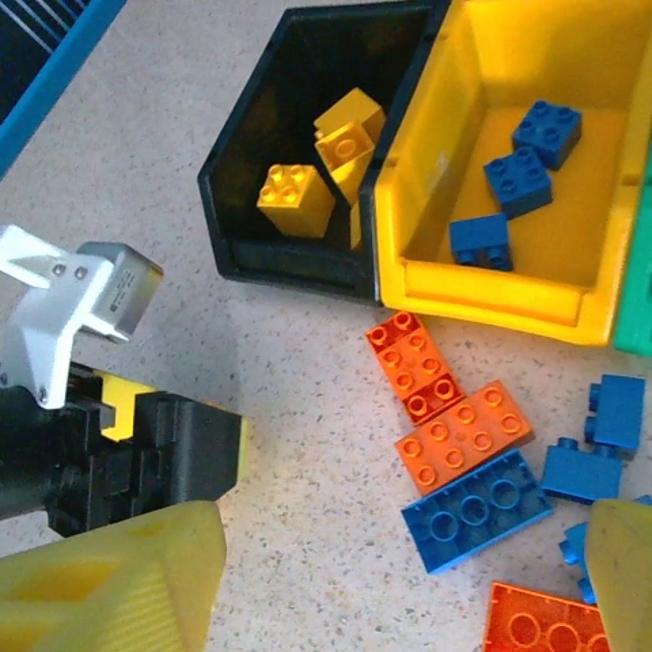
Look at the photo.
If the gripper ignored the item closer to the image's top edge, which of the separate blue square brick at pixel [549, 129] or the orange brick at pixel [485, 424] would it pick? the orange brick
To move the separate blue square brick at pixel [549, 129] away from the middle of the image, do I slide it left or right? right
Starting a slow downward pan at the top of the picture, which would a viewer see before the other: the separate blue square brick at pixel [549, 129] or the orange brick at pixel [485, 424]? the separate blue square brick
